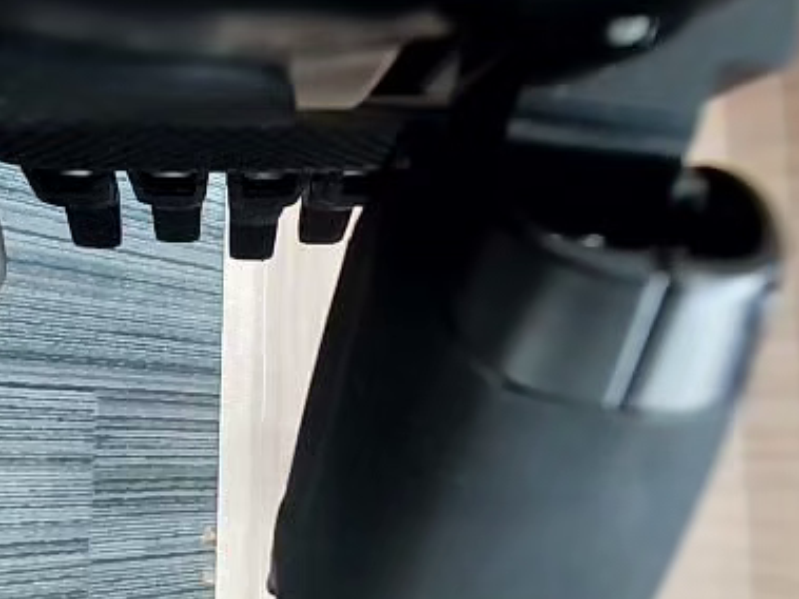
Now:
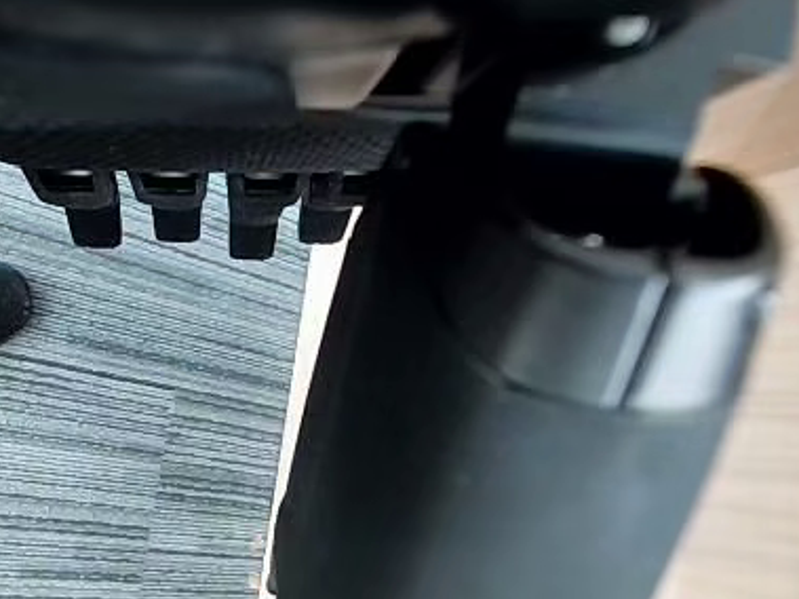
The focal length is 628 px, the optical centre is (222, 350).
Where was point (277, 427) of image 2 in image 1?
[212, 414]
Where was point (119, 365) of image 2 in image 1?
[31, 373]
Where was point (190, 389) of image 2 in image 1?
[114, 387]
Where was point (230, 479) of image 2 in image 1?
[169, 475]
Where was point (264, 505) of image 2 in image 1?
[209, 496]
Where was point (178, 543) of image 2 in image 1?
[122, 549]
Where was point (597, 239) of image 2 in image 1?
on the gripper
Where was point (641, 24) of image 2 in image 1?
on the gripper
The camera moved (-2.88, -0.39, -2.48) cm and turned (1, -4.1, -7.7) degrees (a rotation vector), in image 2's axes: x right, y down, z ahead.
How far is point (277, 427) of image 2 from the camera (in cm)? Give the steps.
Same point in image 1: (212, 414)
Lens distortion: small
Corrected for the turn = (212, 414) rotated by (-1, 4.1, 7.7) degrees = (248, 426)
Parallax in x = 248 - 277 = -29 px
Pixels from centre = 248 - 222 = 26 px
Depth = (focal length * move right - pixels from centre * move ahead) / parallax = (628 * (-2.88) - 26 * (-2.48)) / (-29) = (-1808.64 - (-64.48)) / (-29) = -1744.16 / (-29) = 60.1 cm
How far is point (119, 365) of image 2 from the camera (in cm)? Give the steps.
Same point in image 1: (31, 373)
Lens distortion: small
Corrected for the turn = (31, 373) rotated by (-1, 4.1, 7.7) degrees = (77, 361)
Parallax in x = 77 - 119 = -42 px
Pixels from centre = 77 - 222 = -145 px
Depth = (focal length * move right - pixels from centre * move ahead) / parallax = (628 * (-2.88) - (-145) * (-2.48)) / (-42) = (-1808.64 - 359.6) / (-42) = -2168.24 / (-42) = 51.6 cm
